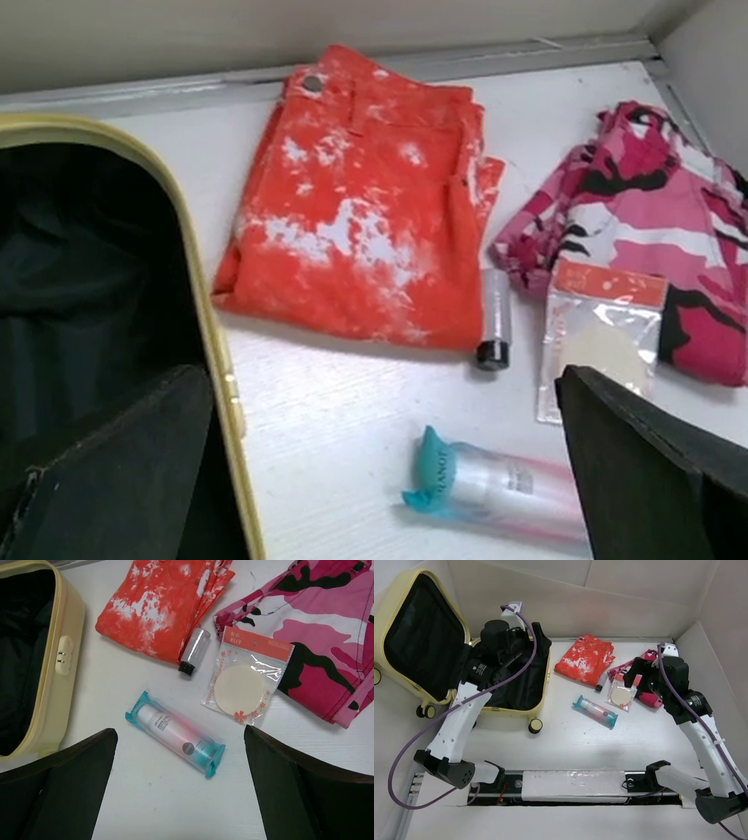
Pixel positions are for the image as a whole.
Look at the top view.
From where the picture was taken, the orange-and-white garment at (355, 214) is about 0.59 m away.
Looking through the camera, the pink camouflage garment at (656, 231) is about 0.68 m away.
The distance between the lens and the surface at (340, 198) is 0.59 m.
The depth at the surface at (399, 269) is 0.58 m.
The picture puts the surface at (94, 318) at a depth of 0.51 m.
The depth of the surface at (301, 281) is 0.55 m.
